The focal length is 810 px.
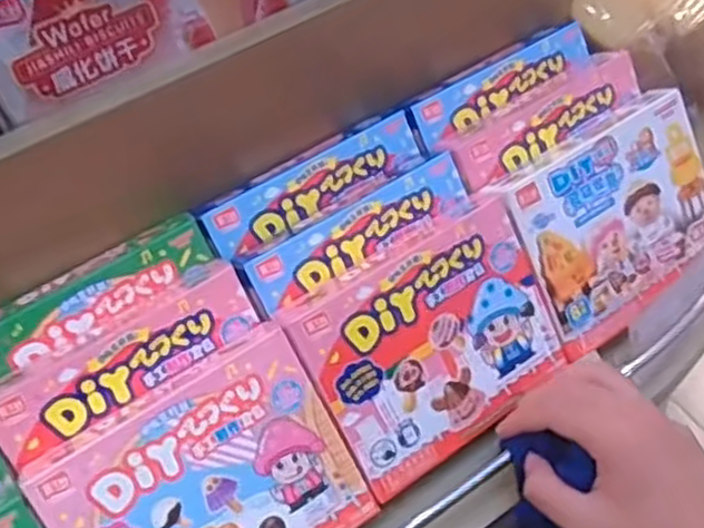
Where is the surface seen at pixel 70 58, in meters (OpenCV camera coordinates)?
(-0.144, -0.105, 0.417)

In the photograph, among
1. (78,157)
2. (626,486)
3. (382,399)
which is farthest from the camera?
(78,157)

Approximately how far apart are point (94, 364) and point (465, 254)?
21.9 cm

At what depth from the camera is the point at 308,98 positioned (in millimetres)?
572

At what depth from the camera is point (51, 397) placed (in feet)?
1.427

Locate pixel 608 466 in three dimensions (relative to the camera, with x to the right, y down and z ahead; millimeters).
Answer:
(138, 108, 432)

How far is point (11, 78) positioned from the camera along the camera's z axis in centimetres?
41.1

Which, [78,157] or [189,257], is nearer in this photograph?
[189,257]

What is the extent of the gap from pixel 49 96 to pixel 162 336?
14.1 centimetres

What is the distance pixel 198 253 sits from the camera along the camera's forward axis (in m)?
0.490

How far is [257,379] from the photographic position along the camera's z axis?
0.442m

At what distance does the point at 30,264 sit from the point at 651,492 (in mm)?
383

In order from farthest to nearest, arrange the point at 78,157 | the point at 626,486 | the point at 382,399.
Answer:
the point at 78,157 → the point at 382,399 → the point at 626,486

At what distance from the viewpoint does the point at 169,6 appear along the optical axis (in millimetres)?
433

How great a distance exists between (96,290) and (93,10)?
0.509 feet

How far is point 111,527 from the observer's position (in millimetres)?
418

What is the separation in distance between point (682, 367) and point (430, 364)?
0.644 feet

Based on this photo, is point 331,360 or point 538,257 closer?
point 331,360

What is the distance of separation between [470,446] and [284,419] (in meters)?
0.127

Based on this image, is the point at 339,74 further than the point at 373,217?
Yes

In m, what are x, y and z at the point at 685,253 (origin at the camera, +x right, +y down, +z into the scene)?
(0.229, -0.007, 0.552)

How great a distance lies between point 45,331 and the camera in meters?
0.462

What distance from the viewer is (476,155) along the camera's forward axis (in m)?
0.518
